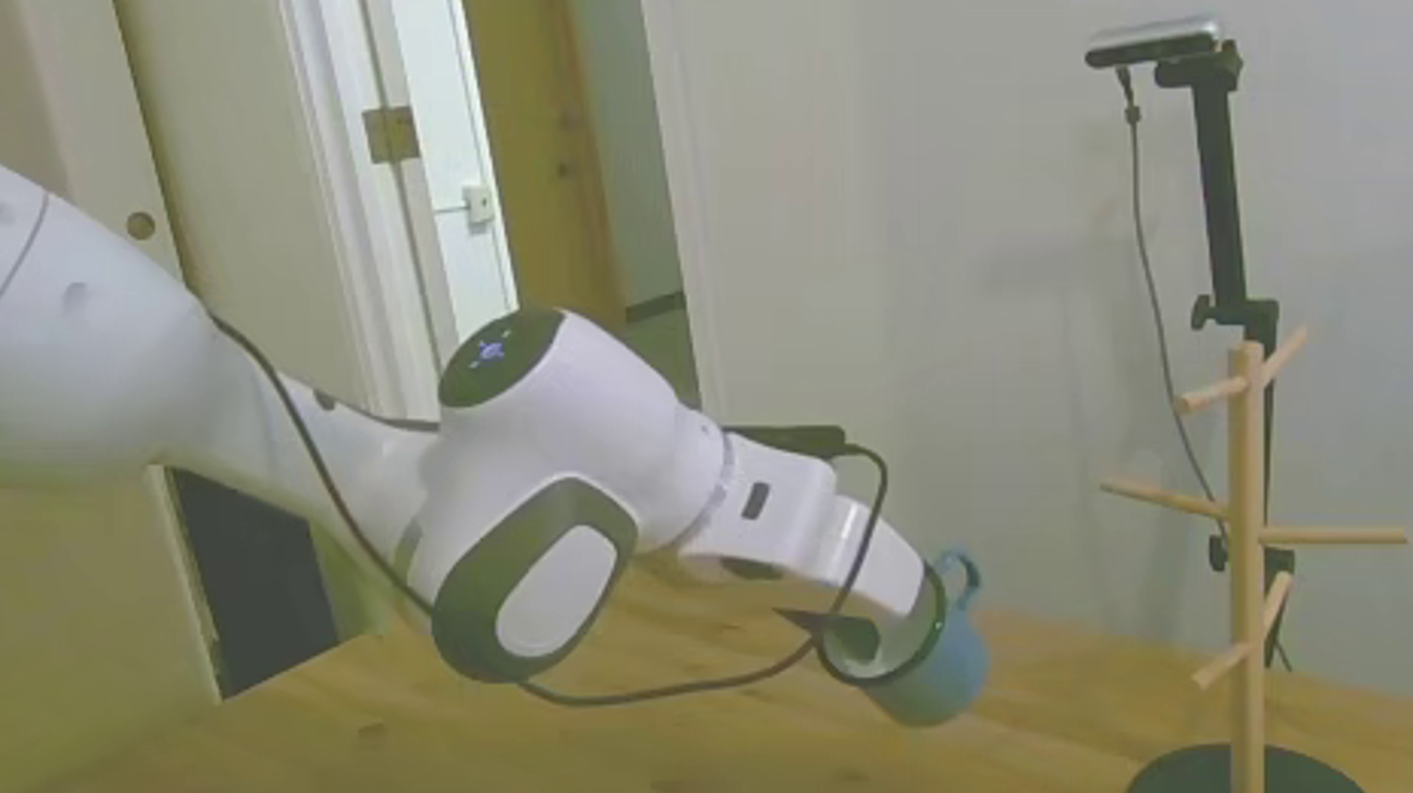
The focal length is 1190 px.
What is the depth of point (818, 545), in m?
0.624
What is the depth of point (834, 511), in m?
0.632
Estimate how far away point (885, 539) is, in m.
0.641
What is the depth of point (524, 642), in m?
0.564
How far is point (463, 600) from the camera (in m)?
0.547
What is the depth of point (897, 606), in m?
0.643
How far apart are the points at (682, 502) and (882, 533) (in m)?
0.111
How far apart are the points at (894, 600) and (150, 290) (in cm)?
38.7
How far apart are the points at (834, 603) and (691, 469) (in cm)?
12.1
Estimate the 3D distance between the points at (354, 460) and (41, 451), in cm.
20.0
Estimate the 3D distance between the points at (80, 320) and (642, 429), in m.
0.249
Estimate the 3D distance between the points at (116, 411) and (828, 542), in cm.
33.6
